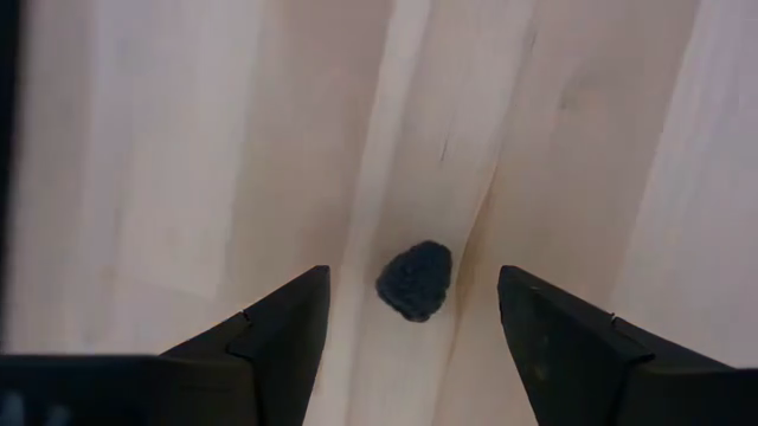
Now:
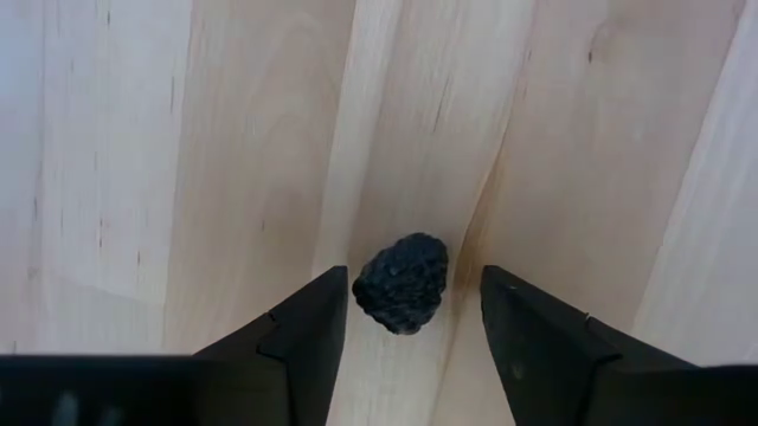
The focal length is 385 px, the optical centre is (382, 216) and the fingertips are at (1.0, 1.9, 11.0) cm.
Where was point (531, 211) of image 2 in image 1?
[520, 225]
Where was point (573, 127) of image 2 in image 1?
[551, 159]
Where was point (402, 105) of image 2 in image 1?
[415, 141]
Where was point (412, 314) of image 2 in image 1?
[423, 304]
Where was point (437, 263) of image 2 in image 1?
[443, 265]
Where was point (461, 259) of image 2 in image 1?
[463, 262]
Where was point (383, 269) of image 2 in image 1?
[399, 268]
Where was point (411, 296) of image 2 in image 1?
[422, 290]
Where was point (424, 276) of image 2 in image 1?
[433, 275]
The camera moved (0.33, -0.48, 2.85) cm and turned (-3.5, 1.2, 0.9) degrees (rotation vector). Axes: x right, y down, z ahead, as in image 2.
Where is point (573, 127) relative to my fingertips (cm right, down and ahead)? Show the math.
Same point in image 1: (551, 159)
Lens distortion: small
With the camera's turn undone = (551, 159) rotated by (3.5, -1.2, -0.9) degrees = (542, 133)
Disparity in x = 542 - 573 = -31 px
Pixels from centre = 542 - 382 = 160 px
Depth = (focal length × move right - pixels from centre × move ahead) / disparity = (385 × 0.33 - 160 × 2.85) / (-31) = (127.05 - 456) / (-31) = -328.95 / (-31) = 10.6 cm
Right of the camera = (x - centre x) × depth / focal length = (573 - 382) × 10.6 / 385 = 5.3 cm
Down from the camera = (y - centre y) × depth / focal length = (127 - 216) × 10.6 / 385 = -2.5 cm
Offset = (right, down, depth) - fingertips = (5.3, -2.5, 10.6) - (1.0, 1.9, 11.0) = (4.3, -4.4, -0.4) cm
Between the fingers? no
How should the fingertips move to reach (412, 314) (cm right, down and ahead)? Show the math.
Same point in image 1: (423, 304)
Lens distortion: small
With the camera's turn undone = (423, 304) rotated by (3.5, -1.2, -0.9) degrees = (416, 279)
Disparity in y = 279 - 314 = -35 px
Pixels from centre = 279 - 216 = 63 px
Depth = (focal length × move down - pixels from centre × move ahead) / disparity = (385 × (-0.48) - 63 × 2.85) / (-35) = (-184.8 - 179.55) / (-35) = -364.35 / (-35) = 10.4 cm
Right of the camera = (x - centre x) × depth / focal length = (412 - 382) × 10.4 / 385 = 0.8 cm
Down from the camera = (y - centre y) × depth / focal length = (314 - 216) × 10.4 / 385 = 2.6 cm
Offset = (right, down, depth) - fingertips = (0.8, 2.6, 10.4) - (1.0, 1.9, 11.0) = (-0.2, 0.7, -0.6) cm
Between the fingers? yes
